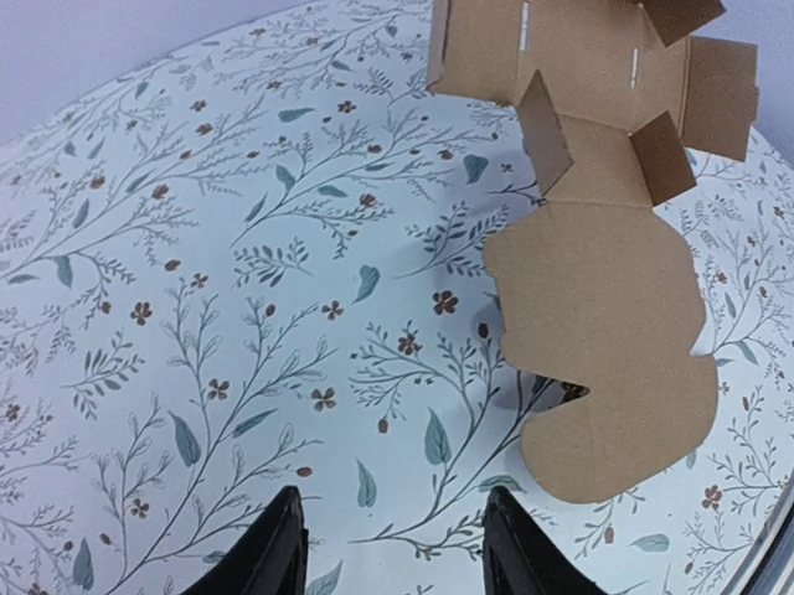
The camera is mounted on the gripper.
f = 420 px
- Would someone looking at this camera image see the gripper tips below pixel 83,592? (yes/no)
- No.
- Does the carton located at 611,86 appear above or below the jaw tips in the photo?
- In the photo, the carton located at 611,86 is above the jaw tips.
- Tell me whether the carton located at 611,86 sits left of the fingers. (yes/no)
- No
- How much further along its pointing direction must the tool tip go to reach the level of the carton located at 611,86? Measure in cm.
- 21.5cm more.
